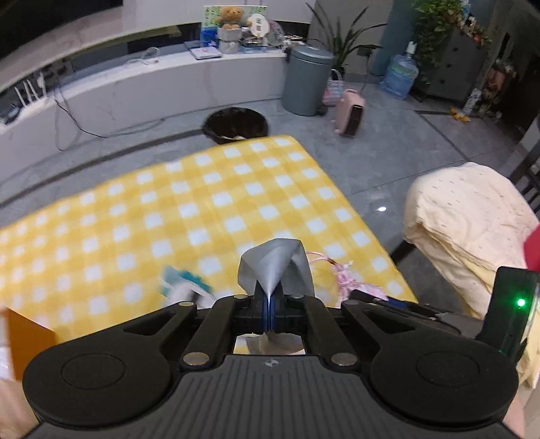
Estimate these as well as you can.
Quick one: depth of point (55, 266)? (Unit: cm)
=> 29.7 cm
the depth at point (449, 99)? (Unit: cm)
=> 224.5 cm
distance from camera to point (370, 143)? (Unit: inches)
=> 51.4 in
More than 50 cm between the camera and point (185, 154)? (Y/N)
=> Y
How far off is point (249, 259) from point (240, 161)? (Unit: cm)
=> 37.1 cm
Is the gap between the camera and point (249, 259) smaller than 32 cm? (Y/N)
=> Y
